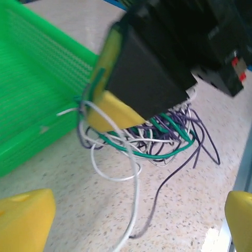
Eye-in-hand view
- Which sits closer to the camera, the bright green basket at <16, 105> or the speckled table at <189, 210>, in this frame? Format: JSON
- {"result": "speckled table"}
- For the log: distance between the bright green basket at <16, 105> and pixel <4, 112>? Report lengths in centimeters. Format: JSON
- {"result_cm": 2.3}
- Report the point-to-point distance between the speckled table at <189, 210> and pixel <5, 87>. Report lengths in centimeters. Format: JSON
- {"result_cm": 38.3}
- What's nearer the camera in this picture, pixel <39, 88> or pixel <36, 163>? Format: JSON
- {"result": "pixel <36, 163>"}
